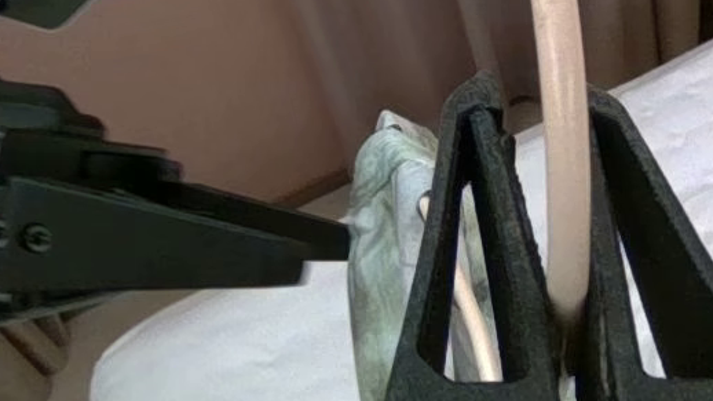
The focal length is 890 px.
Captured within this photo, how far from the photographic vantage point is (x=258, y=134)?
195.3cm

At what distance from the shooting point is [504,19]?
1.947 metres

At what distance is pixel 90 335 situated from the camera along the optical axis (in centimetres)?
202.1

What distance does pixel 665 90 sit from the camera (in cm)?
110.4

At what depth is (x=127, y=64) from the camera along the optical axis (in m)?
1.757

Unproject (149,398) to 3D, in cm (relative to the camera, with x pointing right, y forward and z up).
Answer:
(-22.1, 101.4, -21.4)

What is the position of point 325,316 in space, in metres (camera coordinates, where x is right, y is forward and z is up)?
(-0.031, 1.012, -0.128)

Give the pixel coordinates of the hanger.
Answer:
(547, 54)

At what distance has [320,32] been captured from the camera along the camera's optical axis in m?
1.826

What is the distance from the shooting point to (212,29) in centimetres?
178.1

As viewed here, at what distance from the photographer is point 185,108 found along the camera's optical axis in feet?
6.083
